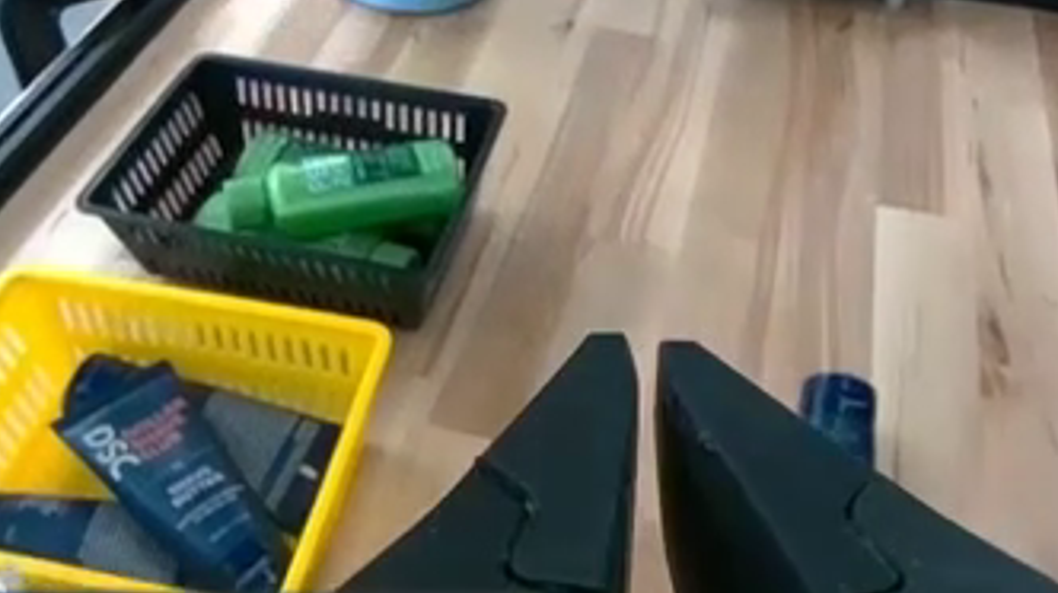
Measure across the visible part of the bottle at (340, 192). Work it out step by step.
Actual size ≈ 10.3 cm
Opposite edges: (218, 216), (459, 170)
Apparent size = sqrt((459 - 218)^2 + (216 - 170)^2) = 245 px
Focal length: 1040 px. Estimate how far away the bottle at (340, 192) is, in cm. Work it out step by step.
Distance = focal length * actual size / apparent size = 1040 * 10.3 / 245 = 43.7 cm
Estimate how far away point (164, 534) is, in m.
0.346
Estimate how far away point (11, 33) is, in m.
0.582
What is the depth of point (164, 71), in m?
0.575
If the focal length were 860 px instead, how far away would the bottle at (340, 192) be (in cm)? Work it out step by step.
Distance = focal length * actual size / apparent size = 860 * 10.3 / 245 = 36.2 cm
